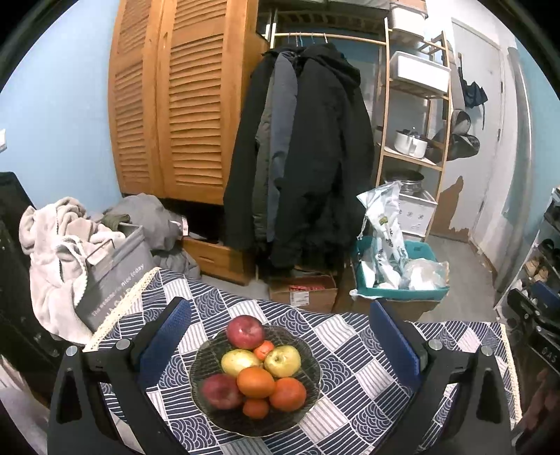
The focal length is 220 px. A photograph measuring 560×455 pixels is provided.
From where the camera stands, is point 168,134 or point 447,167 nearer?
point 168,134

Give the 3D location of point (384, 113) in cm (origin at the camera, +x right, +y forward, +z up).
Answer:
(40.7, 65.3, 46.7)

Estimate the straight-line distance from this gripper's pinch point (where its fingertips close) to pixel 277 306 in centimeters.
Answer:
39.8

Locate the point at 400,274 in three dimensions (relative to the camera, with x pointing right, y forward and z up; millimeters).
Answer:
(422, 651, -135)

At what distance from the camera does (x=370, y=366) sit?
366mm

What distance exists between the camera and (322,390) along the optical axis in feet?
1.074

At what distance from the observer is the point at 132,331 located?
15.55 inches

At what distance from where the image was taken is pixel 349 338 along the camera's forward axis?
1.366ft

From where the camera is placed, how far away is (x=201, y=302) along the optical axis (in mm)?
505

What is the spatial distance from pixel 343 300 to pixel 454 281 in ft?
3.363

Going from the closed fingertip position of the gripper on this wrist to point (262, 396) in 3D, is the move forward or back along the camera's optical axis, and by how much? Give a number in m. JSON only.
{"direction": "forward", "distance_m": 0.153}

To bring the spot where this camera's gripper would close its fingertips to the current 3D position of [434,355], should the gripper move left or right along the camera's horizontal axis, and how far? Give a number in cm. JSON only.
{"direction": "right", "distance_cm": 6.0}

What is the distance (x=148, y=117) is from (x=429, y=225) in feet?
4.211

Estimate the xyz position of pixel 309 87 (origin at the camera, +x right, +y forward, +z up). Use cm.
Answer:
(9.0, 51.0, 42.9)

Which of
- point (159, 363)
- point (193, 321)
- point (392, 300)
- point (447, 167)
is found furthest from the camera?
point (447, 167)

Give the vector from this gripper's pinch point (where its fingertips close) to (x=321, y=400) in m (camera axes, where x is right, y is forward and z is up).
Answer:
(0.080, 0.178, -0.274)

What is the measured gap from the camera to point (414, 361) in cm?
5.8

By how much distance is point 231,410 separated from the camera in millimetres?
294

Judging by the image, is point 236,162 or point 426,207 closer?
point 236,162

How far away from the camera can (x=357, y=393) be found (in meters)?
0.313

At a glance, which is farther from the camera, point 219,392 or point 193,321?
point 193,321

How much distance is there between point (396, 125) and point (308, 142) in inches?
26.33

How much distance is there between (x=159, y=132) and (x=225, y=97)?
33.9 centimetres

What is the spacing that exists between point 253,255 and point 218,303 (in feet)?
1.716

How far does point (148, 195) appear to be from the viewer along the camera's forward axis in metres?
0.808

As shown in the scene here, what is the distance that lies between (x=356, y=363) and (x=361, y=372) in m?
0.023

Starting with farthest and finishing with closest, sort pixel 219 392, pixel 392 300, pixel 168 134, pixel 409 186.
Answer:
pixel 409 186
pixel 168 134
pixel 392 300
pixel 219 392
